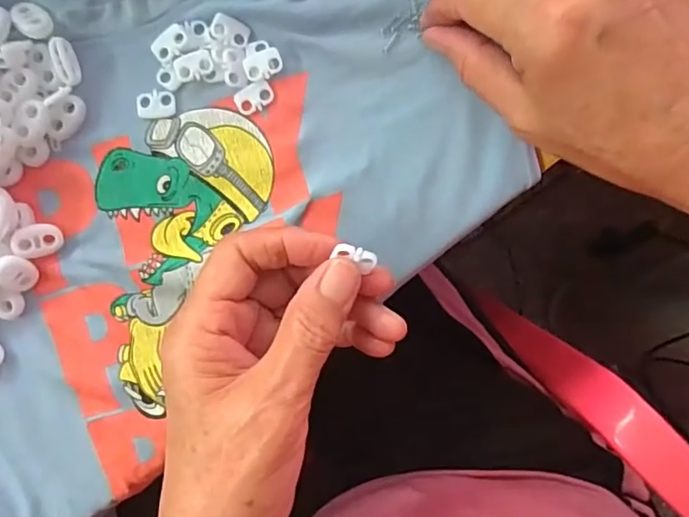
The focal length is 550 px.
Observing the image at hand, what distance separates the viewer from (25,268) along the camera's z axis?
0.830 feet

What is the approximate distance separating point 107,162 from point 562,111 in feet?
0.67

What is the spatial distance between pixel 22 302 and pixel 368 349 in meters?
0.17

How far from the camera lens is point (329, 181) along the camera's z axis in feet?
0.87

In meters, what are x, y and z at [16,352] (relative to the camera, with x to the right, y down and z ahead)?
(-0.160, 0.045, 0.262)

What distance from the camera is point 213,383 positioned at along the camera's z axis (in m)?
0.20

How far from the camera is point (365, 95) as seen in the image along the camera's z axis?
0.27 meters

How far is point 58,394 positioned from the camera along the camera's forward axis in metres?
0.27

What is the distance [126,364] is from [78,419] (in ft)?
0.12

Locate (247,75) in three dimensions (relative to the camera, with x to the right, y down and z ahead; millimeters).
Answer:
(-47, -88, 260)

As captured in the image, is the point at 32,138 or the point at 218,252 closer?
the point at 218,252

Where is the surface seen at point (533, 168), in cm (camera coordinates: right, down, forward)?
(9.0, -4.4, 27.1)

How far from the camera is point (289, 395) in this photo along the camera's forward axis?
0.20m

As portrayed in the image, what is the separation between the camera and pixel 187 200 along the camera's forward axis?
0.869ft

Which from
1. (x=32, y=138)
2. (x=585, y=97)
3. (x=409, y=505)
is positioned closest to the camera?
(x=585, y=97)

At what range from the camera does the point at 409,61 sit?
0.27 meters

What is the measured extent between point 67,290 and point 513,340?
35.2 centimetres

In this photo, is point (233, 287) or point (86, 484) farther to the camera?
point (86, 484)

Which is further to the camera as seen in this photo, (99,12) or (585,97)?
(99,12)

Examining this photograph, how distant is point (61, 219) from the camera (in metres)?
0.26

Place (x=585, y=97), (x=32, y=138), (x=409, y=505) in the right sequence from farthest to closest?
(x=409, y=505) > (x=32, y=138) > (x=585, y=97)

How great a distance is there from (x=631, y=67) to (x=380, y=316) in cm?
13.0

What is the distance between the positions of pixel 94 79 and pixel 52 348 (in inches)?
5.24
